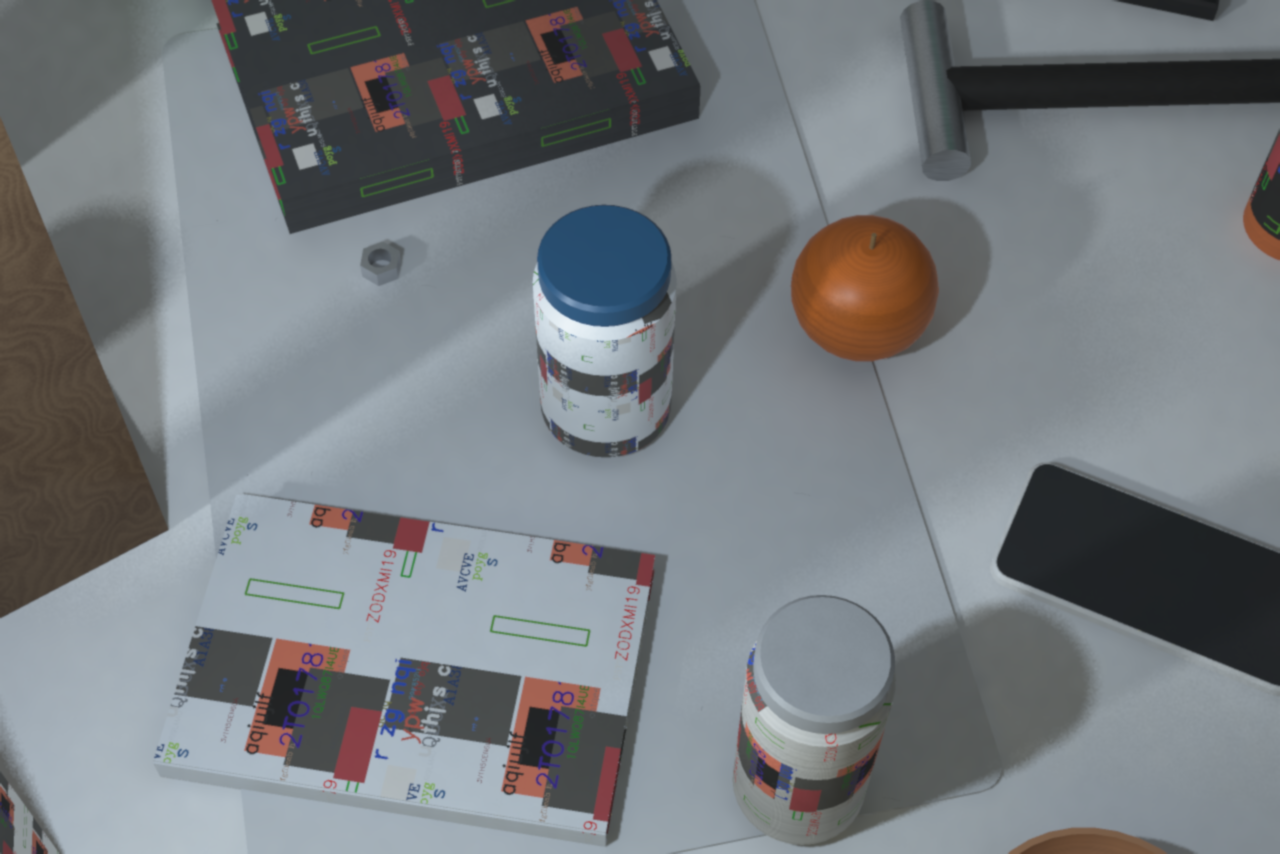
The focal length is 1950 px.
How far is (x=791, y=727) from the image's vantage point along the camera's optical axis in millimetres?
770

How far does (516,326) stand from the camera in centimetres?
101.8

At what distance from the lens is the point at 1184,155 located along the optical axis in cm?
108.6

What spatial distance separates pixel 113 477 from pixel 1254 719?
540mm

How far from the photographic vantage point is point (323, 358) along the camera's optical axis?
100.7 centimetres

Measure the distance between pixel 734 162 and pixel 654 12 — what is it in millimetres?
100

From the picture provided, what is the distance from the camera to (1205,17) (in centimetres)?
113.6

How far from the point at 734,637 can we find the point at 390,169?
0.316 metres

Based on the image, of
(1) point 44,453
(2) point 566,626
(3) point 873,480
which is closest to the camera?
(1) point 44,453

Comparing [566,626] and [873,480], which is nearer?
[566,626]

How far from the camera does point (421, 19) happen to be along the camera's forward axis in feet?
3.590

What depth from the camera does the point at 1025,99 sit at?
42.73 inches

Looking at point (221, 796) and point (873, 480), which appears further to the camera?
point (873, 480)

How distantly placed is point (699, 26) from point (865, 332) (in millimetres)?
262

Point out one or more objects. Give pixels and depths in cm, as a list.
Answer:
- book (412, 669): 89.7 cm
- nut (378, 255): 103.6 cm

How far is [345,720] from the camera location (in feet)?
2.900

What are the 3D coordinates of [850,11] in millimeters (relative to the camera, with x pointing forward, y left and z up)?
(1141, -123, 243)

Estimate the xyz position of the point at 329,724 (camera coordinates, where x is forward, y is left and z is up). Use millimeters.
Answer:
(883, 140, -135)
